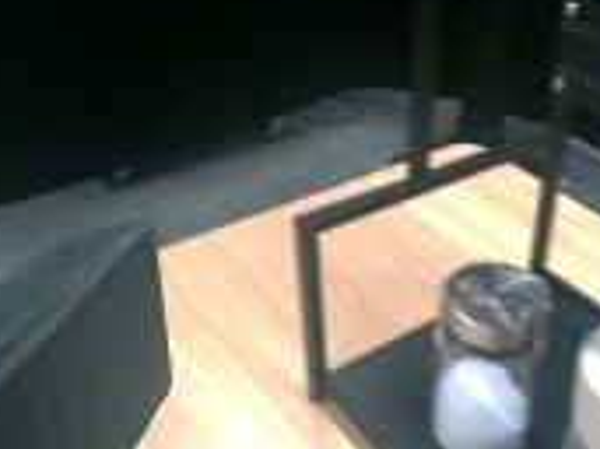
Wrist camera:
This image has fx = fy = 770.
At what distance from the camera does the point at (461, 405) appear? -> approx. 415 mm
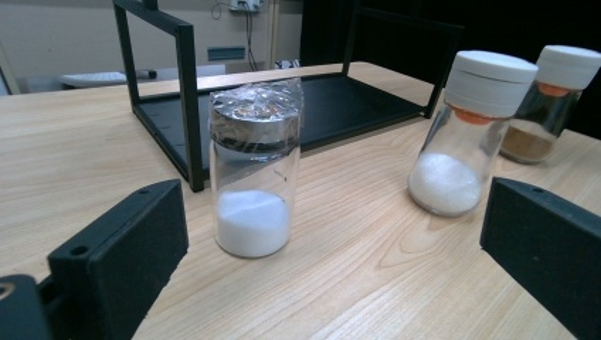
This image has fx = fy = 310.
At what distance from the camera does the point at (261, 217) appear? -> approx. 216 mm
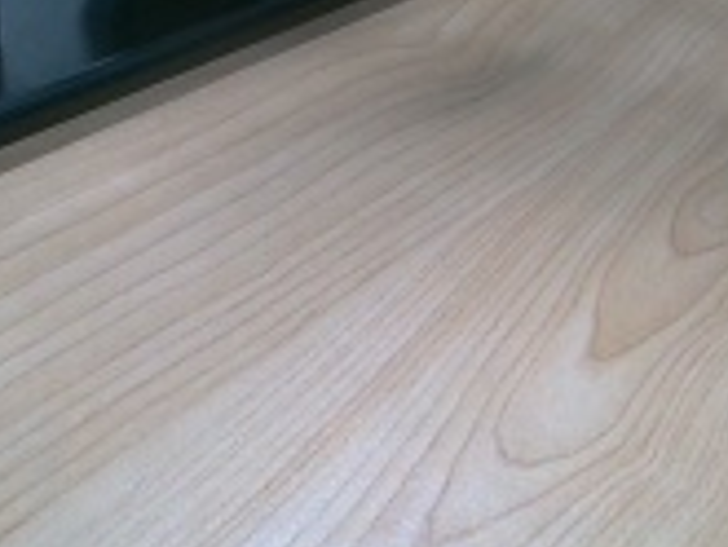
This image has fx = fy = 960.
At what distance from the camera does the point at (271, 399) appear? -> approx. 228 mm
